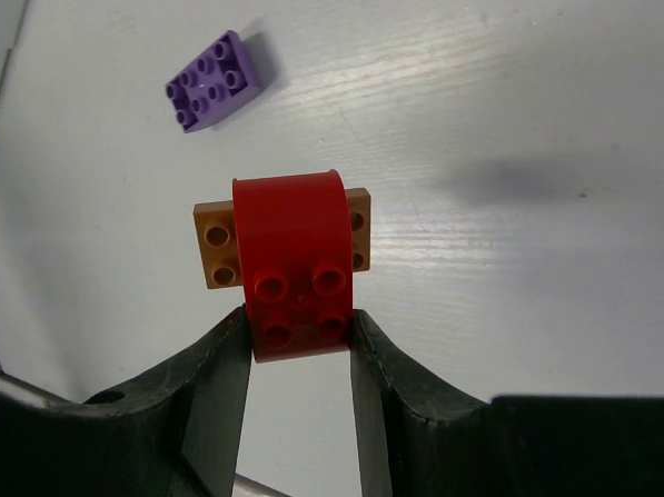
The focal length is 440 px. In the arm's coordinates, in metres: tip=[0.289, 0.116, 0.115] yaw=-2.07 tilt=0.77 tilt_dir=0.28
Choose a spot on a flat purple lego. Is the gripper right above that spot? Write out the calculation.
Flat purple lego: at (214, 80)
Where the gripper would land: (301, 318)
Gap right in the image ≈ -0.117 m
Gap up in the image ≈ 0.082 m
Image right, in the arm's axes = (cos(yaw), sin(yaw)) = (cos(-2.07), sin(-2.07)) = (-0.479, -0.878)
Image up, in the arm's axes = (-sin(yaw), cos(yaw)) = (0.878, -0.479)
Move = gap right × image right + gap up × image up = -0.117 × (-0.479, -0.878) + 0.082 × (0.878, -0.479) = (0.128, 0.063) m
New position = tip + move = (0.289, 0.116) + (0.128, 0.063) = (0.417, 0.179) m
Distance to move = √(0.128² + 0.063²) = 0.143 m
Lined up (within 0.02 m)? 0.143 ≥ 0.02, so no
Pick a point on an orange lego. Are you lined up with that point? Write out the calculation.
Orange lego: at (216, 241)
Where the gripper would land: (301, 318)
Gap right in the image ≈ -0.025 m
Gap up in the image ≈ 0.026 m
Image right, in the arm's axes = (cos(yaw), sin(yaw)) = (cos(-2.07), sin(-2.07)) = (-0.479, -0.878)
Image up, in the arm's axes = (-sin(yaw), cos(yaw)) = (0.878, -0.479)
Move = gap right × image right + gap up × image up = -0.025 × (-0.479, -0.878) + 0.026 × (0.878, -0.479) = (0.035, 0.009) m
New position = tip + move = (0.289, 0.116) + (0.035, 0.009) = (0.324, 0.125) m
Distance to move = √(0.035² + 0.009²) = 0.036 m
Lined up (within 0.02 m)? 0.036 ≥ 0.02, so no
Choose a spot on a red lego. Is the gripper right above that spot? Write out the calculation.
Red lego: at (293, 262)
Where the gripper would land: (301, 318)
Gap right in the image ≈ 0.007 m
Gap up in the image ≈ 0.025 m
Image right, in the arm's axes = (cos(yaw), sin(yaw)) = (cos(-2.07), sin(-2.07)) = (-0.479, -0.878)
Image up, in the arm's axes = (-sin(yaw), cos(yaw)) = (0.878, -0.479)
Move = gap right × image right + gap up × image up = 0.007 × (-0.479, -0.878) + 0.025 × (0.878, -0.479) = (0.019, -0.018) m
New position = tip + move = (0.289, 0.116) + (0.019, -0.018) = (0.308, 0.098) m
Distance to move = √(0.019² + (-0.018)²) = 0.026 m
Lined up (within 0.02 m)? 0.026 ≥ 0.02, so no
